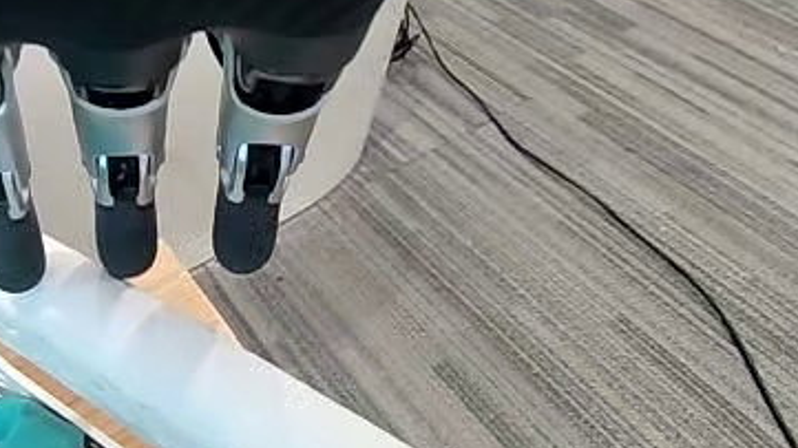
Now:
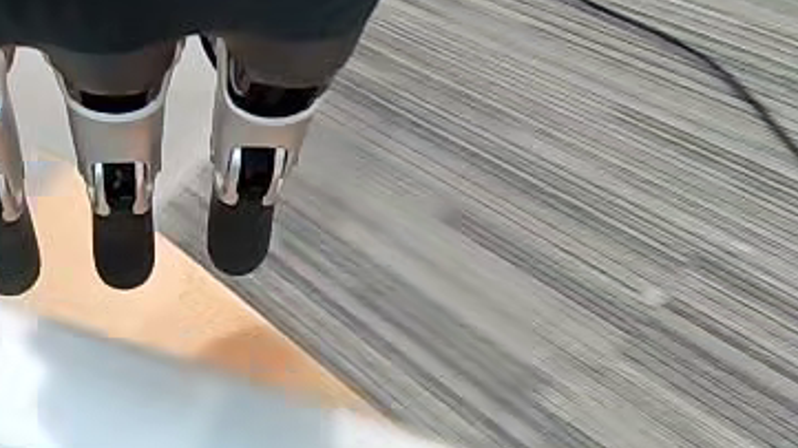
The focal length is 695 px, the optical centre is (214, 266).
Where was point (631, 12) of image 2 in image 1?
[650, 236]
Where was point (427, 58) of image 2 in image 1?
[459, 214]
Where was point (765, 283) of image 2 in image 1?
out of view
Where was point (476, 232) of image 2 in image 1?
[464, 388]
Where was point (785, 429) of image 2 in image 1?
out of view
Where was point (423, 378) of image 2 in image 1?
out of view
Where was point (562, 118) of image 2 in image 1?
[568, 308]
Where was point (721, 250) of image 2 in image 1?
out of view
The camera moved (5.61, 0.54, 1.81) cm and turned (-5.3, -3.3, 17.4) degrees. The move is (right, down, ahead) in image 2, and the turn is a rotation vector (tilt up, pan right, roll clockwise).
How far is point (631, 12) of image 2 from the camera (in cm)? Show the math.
Same point in image 1: (650, 236)
Lens distortion: small
Without the rotation = (650, 236) rotated by (5.3, 3.3, -17.4) degrees = (675, 26)
Disparity in x = 675 − 631 = 44 px
Pixels from centre = 675 − 214 = 461 px
Depth = (focal length × move right − pixels from centre × move ahead) ÷ disparity = (695 × 5.61 − 461 × 1.81) ÷ 44 = (3898.95 − 834.41) ÷ 44 = 3064.54 ÷ 44 = 69.6 cm
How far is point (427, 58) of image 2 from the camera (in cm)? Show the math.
Same point in image 1: (459, 214)
Lens distortion: small
Without the rotation = (459, 214) rotated by (5.3, 3.3, -17.4) degrees = (471, 68)
Disparity in x = 471 − 427 = 44 px
Pixels from centre = 471 − 214 = 257 px
Depth = (focal length × move right − pixels from centre × move ahead) ÷ disparity = (695 × 5.61 − 257 × 1.81) ÷ 44 = (3898.95 − 465.17) ÷ 44 = 3433.78 ÷ 44 = 78.0 cm
